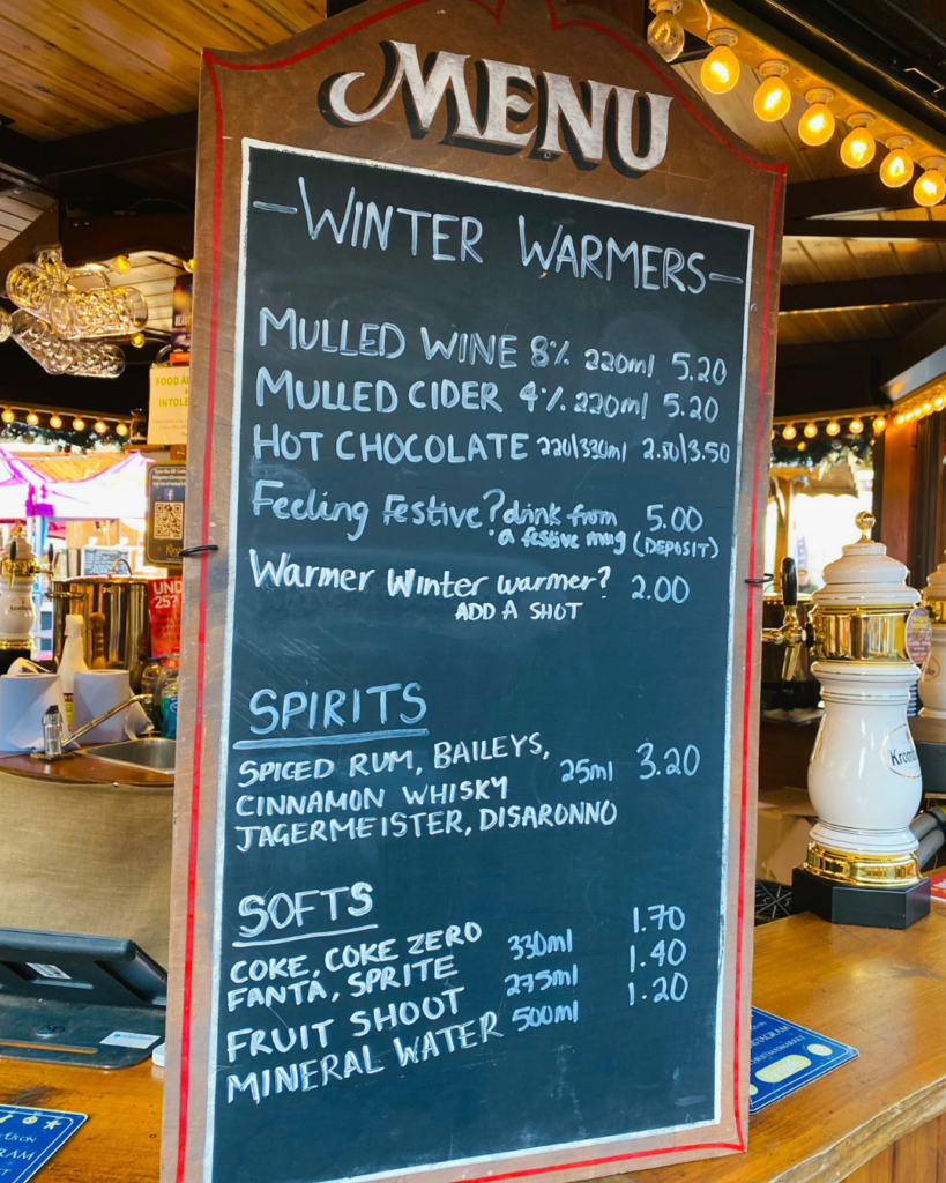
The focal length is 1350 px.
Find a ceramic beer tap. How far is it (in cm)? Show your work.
Position in the image: (863, 748)
Edge pixels: (863, 513), (863, 922)
Apparent size = 922 − 513 = 409 px
True size ≈ 50.5 cm
Depth = focal length × true size ÷ apparent size = 1350 × 50.5 ÷ 409 = 166.7 cm
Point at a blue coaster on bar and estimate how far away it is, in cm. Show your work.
Position in the image: (788, 1057)
Edge pixels: (749, 1071), (846, 1043)
Apparent size = √((846 − 749)² + (1071 − 1043)²) = 101 px
True size ≈ 10.5 cm
Depth = focal length × true size ÷ apparent size = 1350 × 10.5 ÷ 101 = 140.3 cm
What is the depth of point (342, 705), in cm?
124.2
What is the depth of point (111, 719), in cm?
235.0
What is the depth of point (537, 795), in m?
1.288
